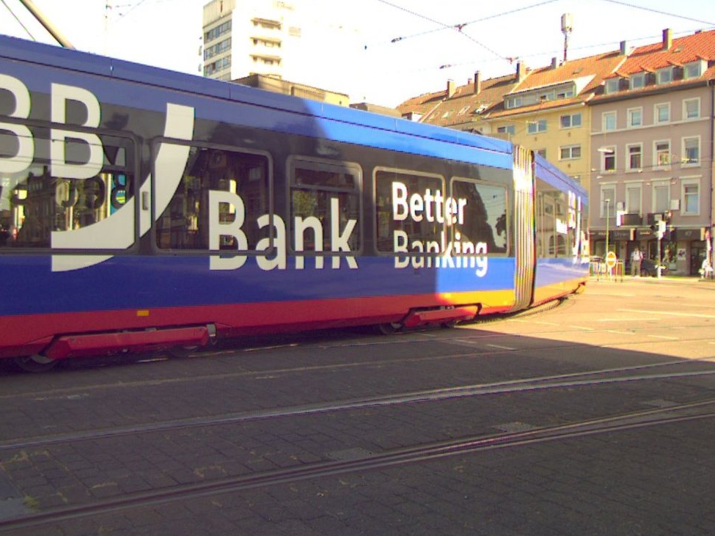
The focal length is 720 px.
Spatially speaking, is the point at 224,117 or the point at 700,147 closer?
the point at 224,117

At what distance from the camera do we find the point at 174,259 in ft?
26.2

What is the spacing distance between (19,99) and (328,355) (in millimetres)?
4535

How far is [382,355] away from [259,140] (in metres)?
2.94

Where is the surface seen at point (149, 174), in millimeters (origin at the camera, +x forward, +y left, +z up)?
(7760, 2307, 996)

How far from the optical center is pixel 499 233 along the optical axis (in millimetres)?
14243

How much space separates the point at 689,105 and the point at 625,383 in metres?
59.8

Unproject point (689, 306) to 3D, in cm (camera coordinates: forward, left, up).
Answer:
(1769, -723, -81)

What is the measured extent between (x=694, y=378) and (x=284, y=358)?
4.33 meters

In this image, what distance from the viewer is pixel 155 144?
7774 millimetres

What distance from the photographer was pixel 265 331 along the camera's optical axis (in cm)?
1082

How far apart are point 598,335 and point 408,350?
3808mm

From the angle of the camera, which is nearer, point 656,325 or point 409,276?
point 409,276

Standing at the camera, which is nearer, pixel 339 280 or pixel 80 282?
pixel 80 282

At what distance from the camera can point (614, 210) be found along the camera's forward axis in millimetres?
65269

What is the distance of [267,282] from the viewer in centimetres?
916

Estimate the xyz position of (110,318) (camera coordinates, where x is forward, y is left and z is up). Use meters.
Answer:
(7.35, 2.61, -0.52)

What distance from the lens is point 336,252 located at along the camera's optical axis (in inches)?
402

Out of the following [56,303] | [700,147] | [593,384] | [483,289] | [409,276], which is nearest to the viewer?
[56,303]

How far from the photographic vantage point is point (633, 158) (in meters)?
66.6

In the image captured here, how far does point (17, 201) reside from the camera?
21.3ft

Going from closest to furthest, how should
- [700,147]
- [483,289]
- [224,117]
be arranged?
[224,117] < [483,289] < [700,147]

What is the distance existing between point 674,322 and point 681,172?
5157 cm
